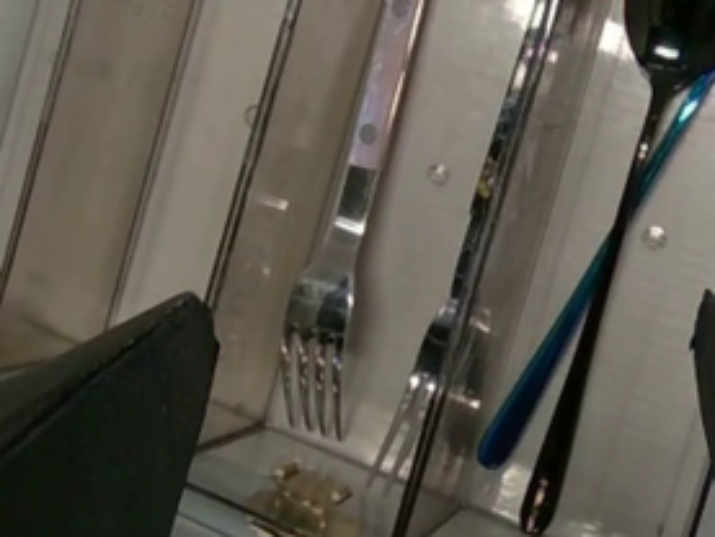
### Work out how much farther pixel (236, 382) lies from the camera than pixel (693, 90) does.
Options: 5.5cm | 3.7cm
5.5cm

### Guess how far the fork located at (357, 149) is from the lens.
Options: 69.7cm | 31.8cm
31.8cm

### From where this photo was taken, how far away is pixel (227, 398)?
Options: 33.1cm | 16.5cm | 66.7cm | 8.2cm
33.1cm

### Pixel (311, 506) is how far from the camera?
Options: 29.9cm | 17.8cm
29.9cm

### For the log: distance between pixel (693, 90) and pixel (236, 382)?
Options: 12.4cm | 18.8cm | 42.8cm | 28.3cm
18.8cm

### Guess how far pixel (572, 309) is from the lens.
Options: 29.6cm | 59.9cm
29.6cm

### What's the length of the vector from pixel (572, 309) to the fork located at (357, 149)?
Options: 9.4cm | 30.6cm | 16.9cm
9.4cm

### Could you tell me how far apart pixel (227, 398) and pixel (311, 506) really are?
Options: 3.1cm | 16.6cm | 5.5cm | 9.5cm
5.5cm

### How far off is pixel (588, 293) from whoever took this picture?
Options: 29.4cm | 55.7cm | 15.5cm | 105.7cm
29.4cm

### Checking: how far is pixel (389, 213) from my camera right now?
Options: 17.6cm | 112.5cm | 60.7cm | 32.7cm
32.7cm

